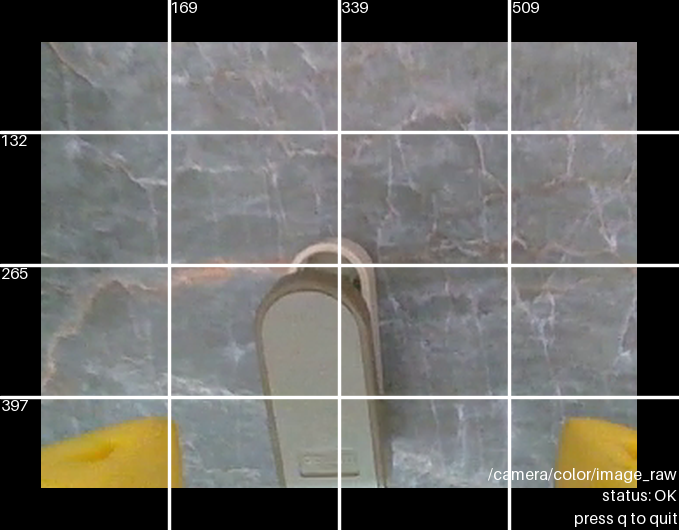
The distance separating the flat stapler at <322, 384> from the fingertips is 2.8 inches.
